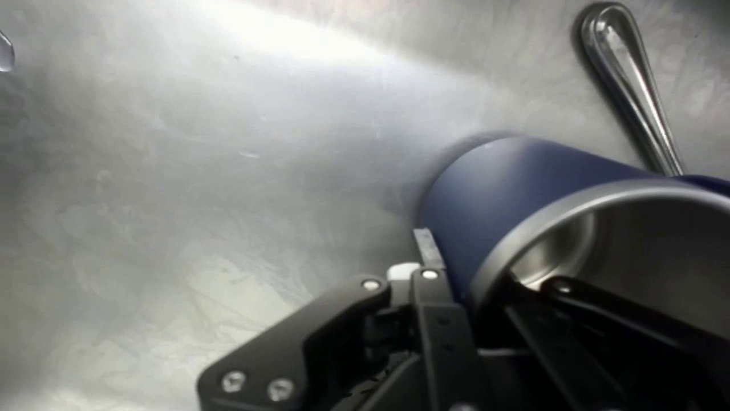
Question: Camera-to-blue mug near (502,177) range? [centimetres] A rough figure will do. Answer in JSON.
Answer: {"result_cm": 15}

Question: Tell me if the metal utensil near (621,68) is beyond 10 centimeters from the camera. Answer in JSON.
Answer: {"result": true}

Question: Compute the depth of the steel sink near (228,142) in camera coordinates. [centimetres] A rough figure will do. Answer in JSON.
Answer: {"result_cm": 19}

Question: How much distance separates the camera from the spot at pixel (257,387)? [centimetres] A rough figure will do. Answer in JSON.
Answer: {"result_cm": 8}

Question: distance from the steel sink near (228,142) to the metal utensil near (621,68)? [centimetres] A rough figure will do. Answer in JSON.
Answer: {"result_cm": 18}

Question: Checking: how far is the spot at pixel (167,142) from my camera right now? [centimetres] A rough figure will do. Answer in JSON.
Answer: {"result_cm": 19}

